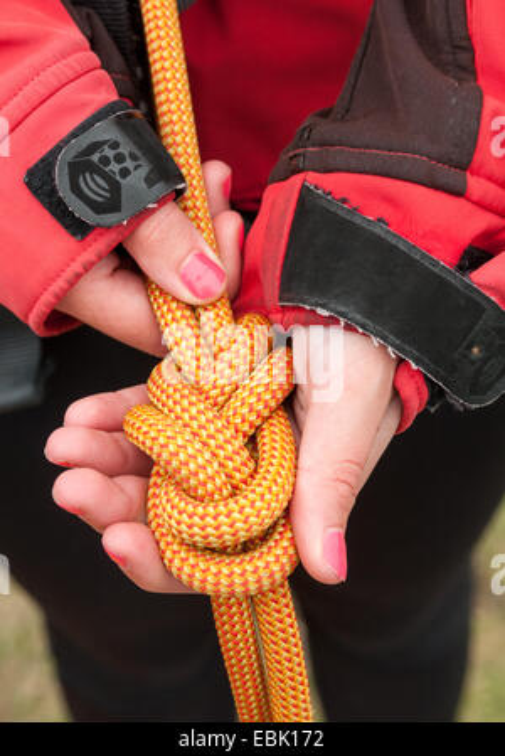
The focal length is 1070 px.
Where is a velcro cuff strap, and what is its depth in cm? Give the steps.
Location: (105, 172)
Opposite edges: (39, 201), (162, 147)
Apparent size = sqrt((162 - 39)^2 + (201 - 147)^2) = 134 px
Actual size: about 4.6 cm
Depth = focal length * actual size / apparent size = 1070 * 4.6 / 134 = 36.7 cm
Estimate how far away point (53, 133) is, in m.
0.366
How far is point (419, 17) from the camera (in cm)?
38.2
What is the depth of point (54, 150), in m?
0.366
